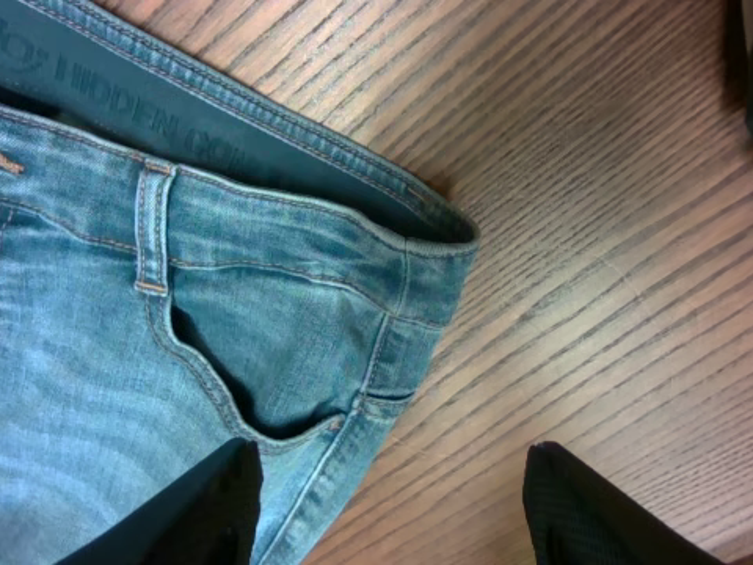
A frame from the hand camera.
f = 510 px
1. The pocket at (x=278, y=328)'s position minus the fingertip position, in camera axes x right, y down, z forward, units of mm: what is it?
-44, -16, 106
